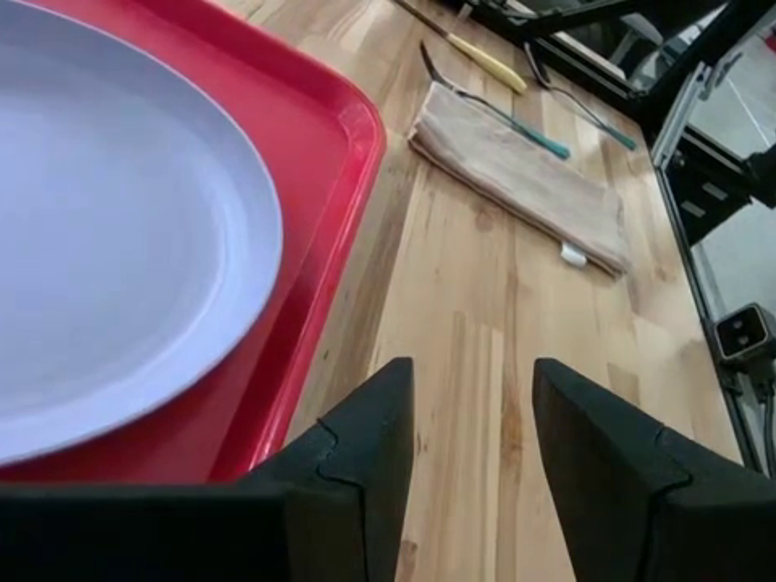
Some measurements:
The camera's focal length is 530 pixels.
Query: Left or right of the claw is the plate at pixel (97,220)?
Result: Left.
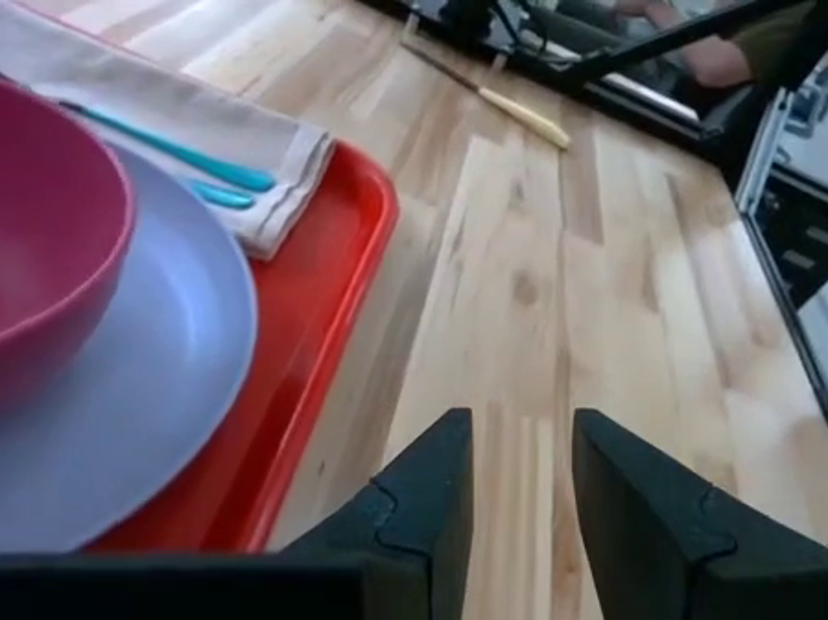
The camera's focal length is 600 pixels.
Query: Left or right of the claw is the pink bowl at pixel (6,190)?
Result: Left.
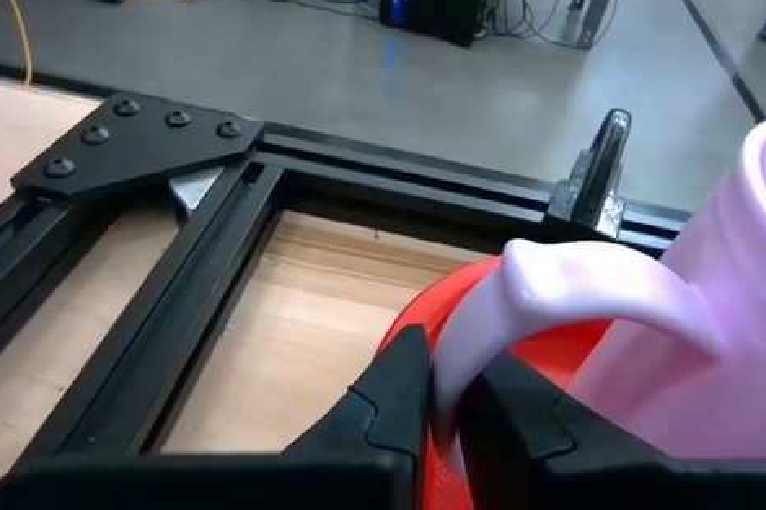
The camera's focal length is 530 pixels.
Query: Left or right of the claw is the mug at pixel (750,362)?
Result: Right.
